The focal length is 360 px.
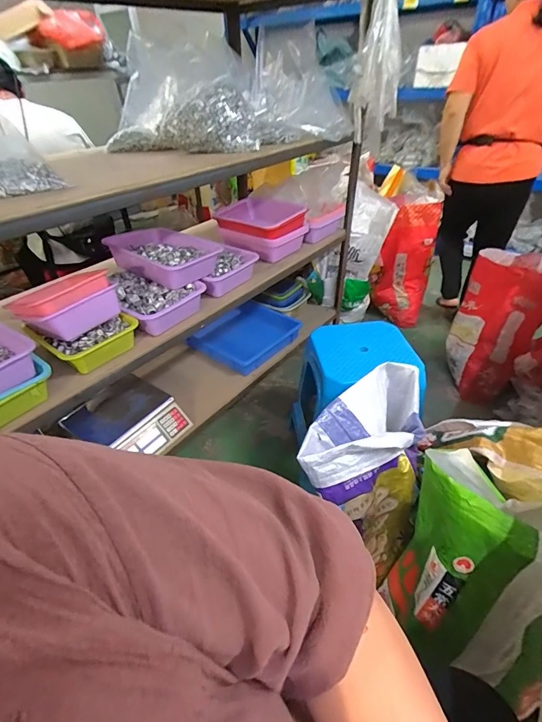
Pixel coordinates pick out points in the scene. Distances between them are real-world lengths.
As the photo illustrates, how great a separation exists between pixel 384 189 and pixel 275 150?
166.8 cm

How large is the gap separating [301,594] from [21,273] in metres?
2.73

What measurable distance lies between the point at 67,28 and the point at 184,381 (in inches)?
62.48

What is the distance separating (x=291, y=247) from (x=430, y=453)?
3.011ft

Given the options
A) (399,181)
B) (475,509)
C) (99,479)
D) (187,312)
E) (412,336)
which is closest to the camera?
(99,479)

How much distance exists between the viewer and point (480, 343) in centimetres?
146.8

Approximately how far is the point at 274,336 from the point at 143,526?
1347mm

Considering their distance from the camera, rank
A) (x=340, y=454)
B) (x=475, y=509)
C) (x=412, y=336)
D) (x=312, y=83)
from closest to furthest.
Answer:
(x=475, y=509) < (x=340, y=454) < (x=312, y=83) < (x=412, y=336)

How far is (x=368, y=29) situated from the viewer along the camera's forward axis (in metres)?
1.14

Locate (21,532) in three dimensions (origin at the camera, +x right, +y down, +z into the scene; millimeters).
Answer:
(-86, 60, 126)

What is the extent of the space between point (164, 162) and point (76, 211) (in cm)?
51.6

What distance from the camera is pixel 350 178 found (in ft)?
4.82

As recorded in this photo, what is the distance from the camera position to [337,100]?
1.16 meters

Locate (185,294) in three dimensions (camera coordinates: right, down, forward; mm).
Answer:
(-229, -179, 974)

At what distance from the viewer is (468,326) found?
4.921 ft

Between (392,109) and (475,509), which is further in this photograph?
(392,109)

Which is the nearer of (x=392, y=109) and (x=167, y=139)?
(x=167, y=139)

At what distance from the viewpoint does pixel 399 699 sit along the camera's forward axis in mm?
213

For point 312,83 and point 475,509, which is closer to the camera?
point 475,509

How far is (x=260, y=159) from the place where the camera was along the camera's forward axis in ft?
3.29

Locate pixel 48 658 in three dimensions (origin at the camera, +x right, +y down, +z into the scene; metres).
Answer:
(-0.070, 0.093, 0.114)

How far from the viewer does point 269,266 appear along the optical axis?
1.29 meters

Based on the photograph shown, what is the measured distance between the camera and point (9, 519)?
0.12 metres
